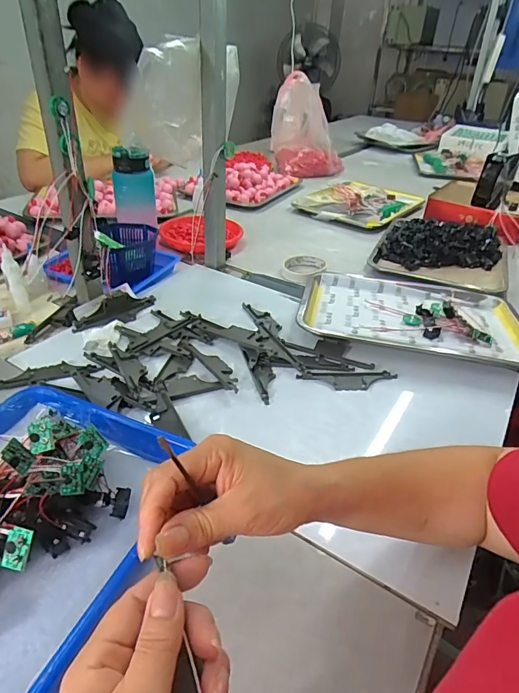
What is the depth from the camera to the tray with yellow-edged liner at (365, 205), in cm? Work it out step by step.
Opposite edges: (291, 204), (424, 199)
True size parallel to the image plane ≈ 36.0 cm
Apparent size = √((424 − 291)² + (204 − 199)²) = 133 px
Focal length ≈ 440 px
Distance from the camera = focal length × true size ÷ apparent size = 440 × 36.0 ÷ 133 = 119.1 cm
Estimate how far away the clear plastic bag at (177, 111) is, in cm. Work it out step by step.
Opposite edges: (197, 36), (167, 161)
True size parallel to the image plane ≈ 20.0 cm
Apparent size = √((197 − 167)² + (161 − 36)²) = 129 px
Distance from the camera = focal length × true size ÷ apparent size = 440 × 20.0 ÷ 129 = 68.2 cm
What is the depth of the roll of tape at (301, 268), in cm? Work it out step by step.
Opposite edges: (281, 269), (325, 269)
True size parallel to the image plane ≈ 8.7 cm
Apparent size = 325 − 281 = 44 px
Distance from the camera = focal length × true size ÷ apparent size = 440 × 8.7 ÷ 44 = 87.0 cm
